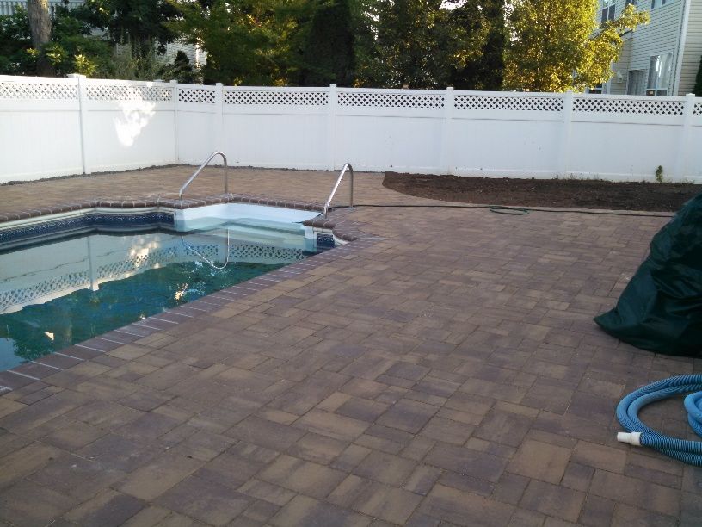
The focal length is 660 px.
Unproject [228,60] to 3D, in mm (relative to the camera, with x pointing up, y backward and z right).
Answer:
(5070, -16469, -3068)

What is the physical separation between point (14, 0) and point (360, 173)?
1302cm

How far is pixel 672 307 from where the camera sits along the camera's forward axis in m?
4.11

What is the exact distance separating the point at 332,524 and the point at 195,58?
22086 millimetres

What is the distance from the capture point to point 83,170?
11625 mm

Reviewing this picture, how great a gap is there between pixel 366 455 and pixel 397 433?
0.25 m

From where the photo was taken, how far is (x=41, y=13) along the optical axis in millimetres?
14656

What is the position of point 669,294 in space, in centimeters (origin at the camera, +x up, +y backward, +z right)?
(-19, -410, 199)

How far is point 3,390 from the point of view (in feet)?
11.1

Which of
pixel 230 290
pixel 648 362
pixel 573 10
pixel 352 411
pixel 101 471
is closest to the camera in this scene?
pixel 101 471

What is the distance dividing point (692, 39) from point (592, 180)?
7.93 m

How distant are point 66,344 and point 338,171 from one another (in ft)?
27.5

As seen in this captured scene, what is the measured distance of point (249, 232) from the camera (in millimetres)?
8969

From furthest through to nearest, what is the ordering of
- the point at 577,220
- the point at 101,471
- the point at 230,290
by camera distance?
the point at 577,220 > the point at 230,290 > the point at 101,471

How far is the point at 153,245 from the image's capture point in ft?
26.7

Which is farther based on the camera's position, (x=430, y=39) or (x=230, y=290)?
(x=430, y=39)

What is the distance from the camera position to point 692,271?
4023mm

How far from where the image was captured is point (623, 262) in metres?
6.41

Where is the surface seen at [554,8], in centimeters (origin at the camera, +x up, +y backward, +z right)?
(544, -1405, 434)

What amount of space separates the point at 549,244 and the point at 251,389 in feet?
15.2

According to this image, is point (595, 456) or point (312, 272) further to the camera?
point (312, 272)

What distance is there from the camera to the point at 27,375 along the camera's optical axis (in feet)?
11.7

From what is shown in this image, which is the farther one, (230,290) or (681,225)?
(230,290)
